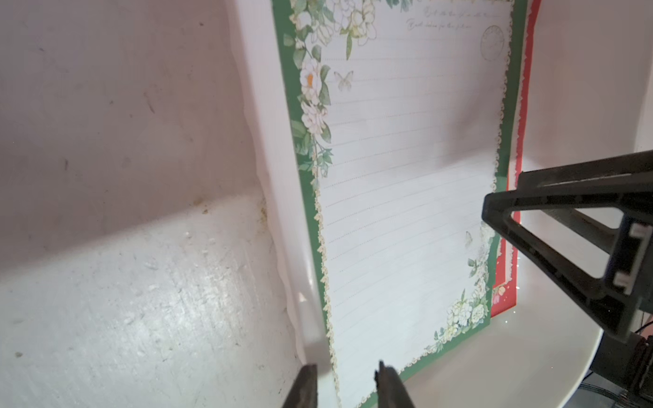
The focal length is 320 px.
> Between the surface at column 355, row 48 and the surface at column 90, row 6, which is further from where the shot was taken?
the surface at column 355, row 48
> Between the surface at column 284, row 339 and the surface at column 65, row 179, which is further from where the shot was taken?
the surface at column 284, row 339
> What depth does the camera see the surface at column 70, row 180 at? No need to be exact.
12 cm
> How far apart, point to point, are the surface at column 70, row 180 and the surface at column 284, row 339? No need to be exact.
12 cm
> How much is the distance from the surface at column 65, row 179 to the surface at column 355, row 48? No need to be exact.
13 cm
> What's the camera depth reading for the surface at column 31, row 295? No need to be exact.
12 cm
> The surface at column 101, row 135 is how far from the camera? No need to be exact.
12 cm
